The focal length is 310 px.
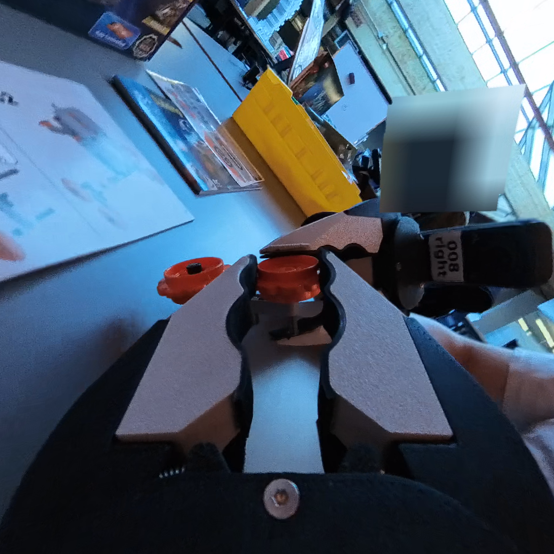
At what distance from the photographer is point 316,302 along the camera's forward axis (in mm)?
222

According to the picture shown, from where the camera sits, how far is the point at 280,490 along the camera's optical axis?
5.1cm

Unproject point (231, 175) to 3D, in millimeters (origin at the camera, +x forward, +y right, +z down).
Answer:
(386, -55, -125)

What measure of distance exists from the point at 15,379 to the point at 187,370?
0.075 metres

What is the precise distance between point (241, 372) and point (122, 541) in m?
0.037

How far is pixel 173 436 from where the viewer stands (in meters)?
0.064

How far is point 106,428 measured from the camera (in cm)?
6.6

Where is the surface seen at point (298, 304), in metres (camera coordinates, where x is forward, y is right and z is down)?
(0.155, 0.011, 0.014)

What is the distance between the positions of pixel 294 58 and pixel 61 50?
1.115 m

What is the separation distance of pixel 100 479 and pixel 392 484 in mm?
52

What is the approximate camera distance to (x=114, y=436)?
6.4cm

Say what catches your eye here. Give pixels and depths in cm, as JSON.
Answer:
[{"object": "grey table", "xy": [4, 373], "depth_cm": 10.8}, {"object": "magazine", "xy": [194, 144], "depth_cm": 34.9}, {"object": "open instruction booklet", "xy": [44, 175], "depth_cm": 16.4}, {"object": "yellow bin", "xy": [297, 152], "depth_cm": 55.8}, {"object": "orange toothed wheel", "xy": [288, 277], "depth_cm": 13.7}]

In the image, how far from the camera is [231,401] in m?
0.070

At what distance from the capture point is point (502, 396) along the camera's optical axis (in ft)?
1.234

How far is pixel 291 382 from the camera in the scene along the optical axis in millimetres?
240
